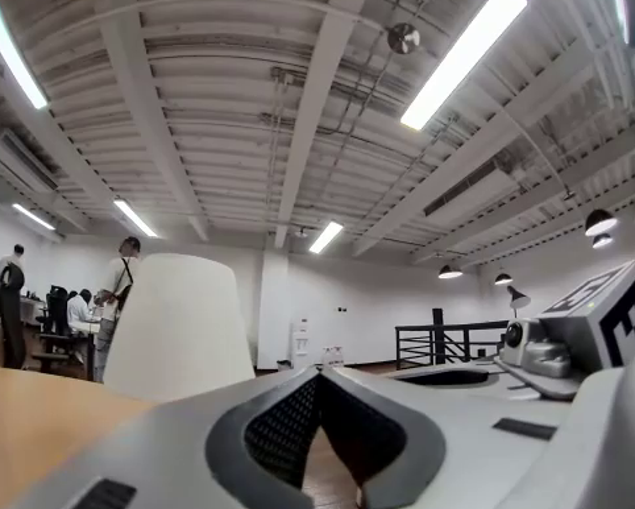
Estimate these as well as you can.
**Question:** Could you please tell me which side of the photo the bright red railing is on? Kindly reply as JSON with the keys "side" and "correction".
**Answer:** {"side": "right", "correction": "The railing is black, not bright red."}

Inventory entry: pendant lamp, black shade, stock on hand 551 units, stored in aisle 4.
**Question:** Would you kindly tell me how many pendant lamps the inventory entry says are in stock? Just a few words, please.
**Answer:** 551 units

**Question:** I'd like to know the distance between the surface at (153, 280) and the lamp shade seen at (174, 326).
**Answer:** 0.07m

**Question:** I need to know which of the lamp shade seen at (174, 326) and the surface at (239, 125) is farther from the camera.
**Answer:** the surface at (239, 125)

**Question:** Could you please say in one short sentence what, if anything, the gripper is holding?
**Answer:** The gripper doesn't appear to be holding anything.

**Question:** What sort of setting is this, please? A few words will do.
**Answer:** An indoor office or workshop space

**Question:** which of the surface at (173, 218) and the surface at (374, 161) does the camera see from farther away
**Answer:** the surface at (173, 218)

